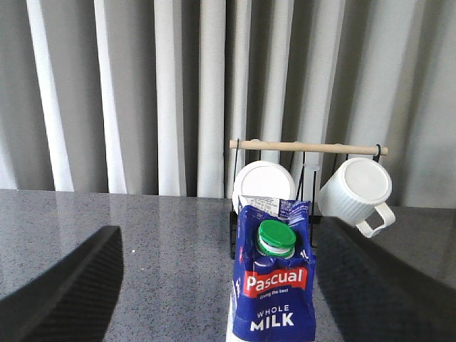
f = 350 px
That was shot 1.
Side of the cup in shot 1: right.
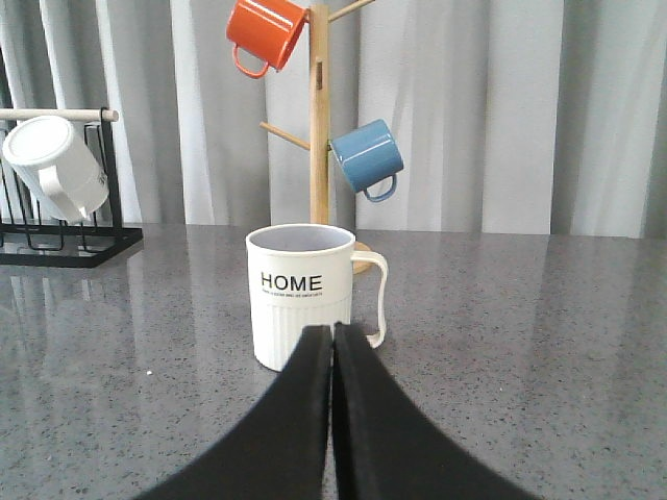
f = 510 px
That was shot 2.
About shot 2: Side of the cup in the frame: left.
